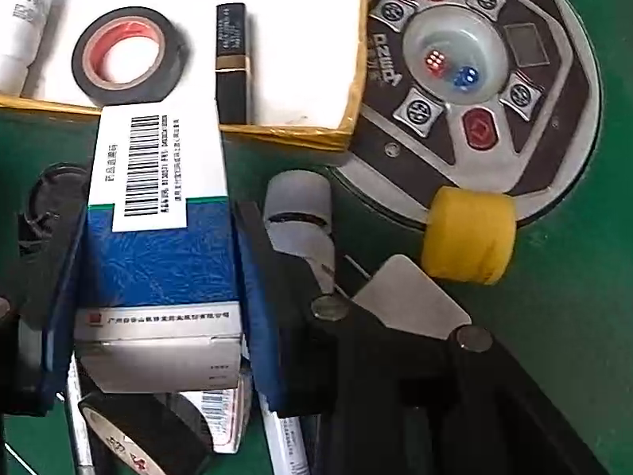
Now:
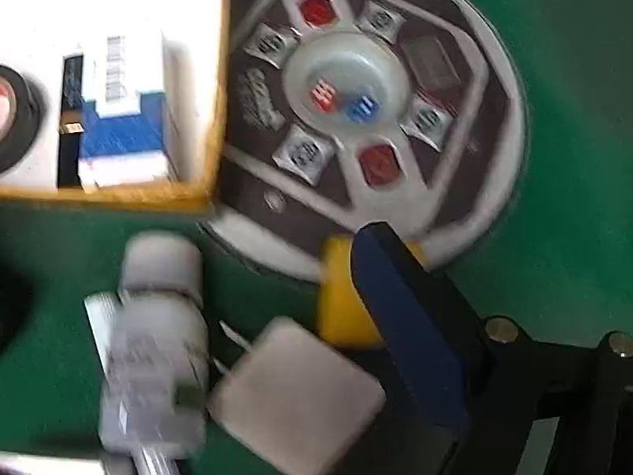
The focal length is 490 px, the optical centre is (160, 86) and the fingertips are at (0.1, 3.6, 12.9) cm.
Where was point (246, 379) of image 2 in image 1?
[367, 302]
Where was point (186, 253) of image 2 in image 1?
[323, 189]
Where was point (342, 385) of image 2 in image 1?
[441, 314]
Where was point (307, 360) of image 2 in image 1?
[416, 291]
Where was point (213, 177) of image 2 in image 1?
[354, 123]
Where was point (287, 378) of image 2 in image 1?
[400, 303]
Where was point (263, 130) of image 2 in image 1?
[384, 86]
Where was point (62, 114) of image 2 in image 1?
[218, 54]
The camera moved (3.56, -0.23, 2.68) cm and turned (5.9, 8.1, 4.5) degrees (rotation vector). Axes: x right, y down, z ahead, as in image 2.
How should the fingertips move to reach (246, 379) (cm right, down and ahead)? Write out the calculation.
Match in image 1: (367, 302)
Lens distortion: too large to triangulate
Estimated depth ≈ 14.4 cm
Right of the camera ≈ 3.0 cm
Down from the camera ≈ 10.0 cm
From the fingertips = (right, down, depth) − fingertips = (3.0, 10.0, 14.4) − (0.1, 3.6, 12.9) = (2.9, 6.4, 1.5) cm
Between the fingers? no
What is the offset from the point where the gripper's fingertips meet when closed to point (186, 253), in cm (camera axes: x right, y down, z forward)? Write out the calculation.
Match in image 1: (323, 189)
Lens distortion: too large to triangulate
Estimated depth ≈ 17.1 cm
Right of the camera ≈ 1.0 cm
Down from the camera ≈ 6.1 cm
From the fingertips = (right, down, depth) − fingertips = (1.0, 6.1, 17.1) − (0.1, 3.6, 12.9) = (0.9, 2.5, 4.2) cm
Between the fingers? no
